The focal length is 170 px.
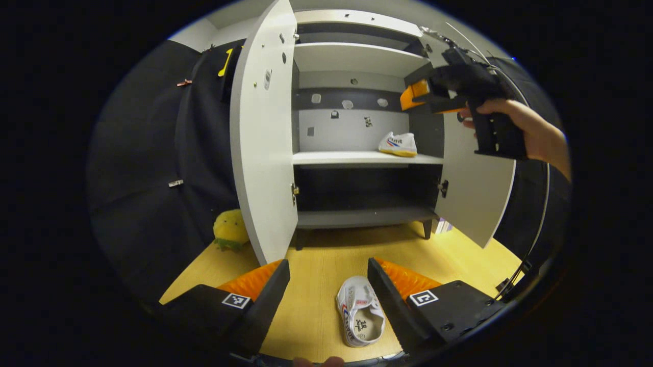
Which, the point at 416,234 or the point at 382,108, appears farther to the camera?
the point at 382,108

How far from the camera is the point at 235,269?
1.215ft

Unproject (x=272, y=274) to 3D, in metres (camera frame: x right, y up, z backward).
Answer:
(-0.045, -0.086, -0.112)

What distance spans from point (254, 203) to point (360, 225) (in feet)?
1.042

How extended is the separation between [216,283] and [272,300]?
1.328ft

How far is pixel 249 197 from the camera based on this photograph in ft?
0.606

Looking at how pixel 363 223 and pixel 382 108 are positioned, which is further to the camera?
pixel 382 108

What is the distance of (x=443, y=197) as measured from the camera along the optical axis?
407 millimetres

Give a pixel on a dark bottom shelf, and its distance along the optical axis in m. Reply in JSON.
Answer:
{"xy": [362, 216], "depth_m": 0.470}

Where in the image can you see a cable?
[535,240]

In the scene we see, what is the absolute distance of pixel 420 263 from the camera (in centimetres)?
37.5

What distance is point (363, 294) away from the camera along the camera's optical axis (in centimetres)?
26.0

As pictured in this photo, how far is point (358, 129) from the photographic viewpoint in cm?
65.1

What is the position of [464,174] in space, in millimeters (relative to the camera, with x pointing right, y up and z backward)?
(363, 32, -312)

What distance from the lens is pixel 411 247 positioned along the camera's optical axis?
1.494 feet

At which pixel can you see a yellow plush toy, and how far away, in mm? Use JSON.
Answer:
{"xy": [229, 229], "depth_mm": 468}

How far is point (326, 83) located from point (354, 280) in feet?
2.631

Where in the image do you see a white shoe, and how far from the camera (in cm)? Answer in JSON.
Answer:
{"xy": [398, 144], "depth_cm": 42.4}

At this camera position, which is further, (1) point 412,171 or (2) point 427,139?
(1) point 412,171

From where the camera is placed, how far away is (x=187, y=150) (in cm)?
66.1

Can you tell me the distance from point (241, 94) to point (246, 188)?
0.129m
